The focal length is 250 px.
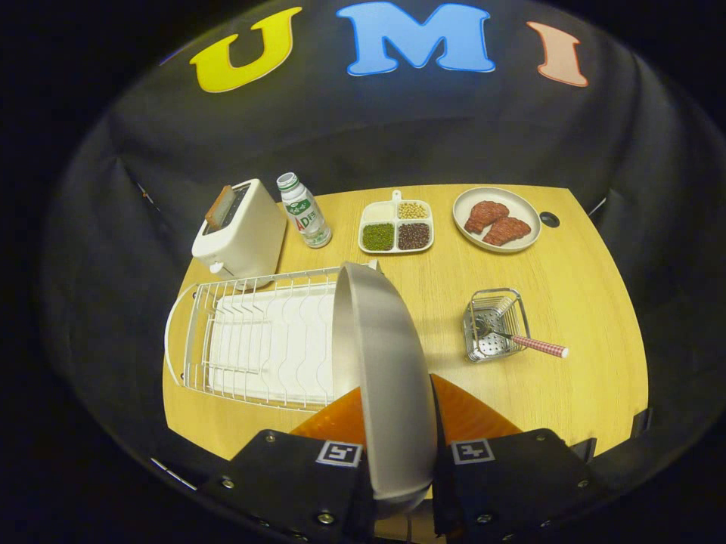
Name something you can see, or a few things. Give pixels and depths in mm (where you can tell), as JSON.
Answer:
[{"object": "round grey plate", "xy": [386, 378], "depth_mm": 78}, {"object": "small square perforated metal basket", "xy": [494, 323], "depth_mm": 362}, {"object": "green cap", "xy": [289, 180], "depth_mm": 401}, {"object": "white wire dish rack", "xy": [259, 344]}, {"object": "white toaster", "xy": [240, 230], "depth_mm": 412}, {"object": "light wooden table", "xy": [583, 302], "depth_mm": 341}]

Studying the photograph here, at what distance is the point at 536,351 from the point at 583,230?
40.7 centimetres

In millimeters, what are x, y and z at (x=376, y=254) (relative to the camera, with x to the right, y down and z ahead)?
(28, -42, 511)

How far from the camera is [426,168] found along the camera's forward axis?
2.100 feet

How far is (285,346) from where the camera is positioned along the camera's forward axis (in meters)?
0.425

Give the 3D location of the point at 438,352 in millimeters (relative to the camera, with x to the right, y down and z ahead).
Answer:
(118, 150, 368)

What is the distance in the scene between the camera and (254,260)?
0.455m

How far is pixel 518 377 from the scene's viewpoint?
0.305 m

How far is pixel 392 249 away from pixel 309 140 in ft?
1.342

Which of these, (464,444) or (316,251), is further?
(316,251)

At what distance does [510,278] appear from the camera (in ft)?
1.360

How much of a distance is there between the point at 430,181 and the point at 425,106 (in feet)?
0.905

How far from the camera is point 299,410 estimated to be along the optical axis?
352mm

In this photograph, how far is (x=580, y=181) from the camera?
0.567 m

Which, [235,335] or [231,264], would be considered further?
[235,335]

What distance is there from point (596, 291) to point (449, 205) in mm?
417

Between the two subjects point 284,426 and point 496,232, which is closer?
point 284,426

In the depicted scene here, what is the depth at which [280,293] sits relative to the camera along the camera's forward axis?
0.491m
